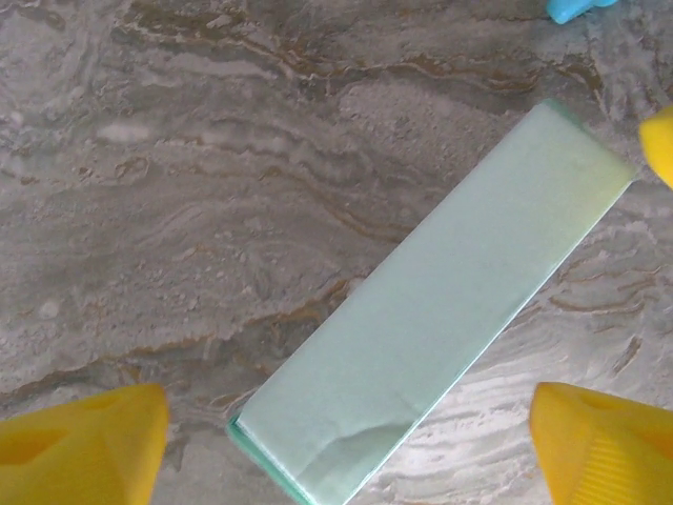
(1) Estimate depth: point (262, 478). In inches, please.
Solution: 8.4
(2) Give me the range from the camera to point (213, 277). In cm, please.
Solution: 23.7
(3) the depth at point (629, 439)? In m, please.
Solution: 0.064
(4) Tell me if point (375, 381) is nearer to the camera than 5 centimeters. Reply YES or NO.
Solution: NO
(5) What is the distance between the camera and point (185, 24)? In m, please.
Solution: 0.273
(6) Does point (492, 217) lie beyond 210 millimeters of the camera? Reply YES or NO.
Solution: NO
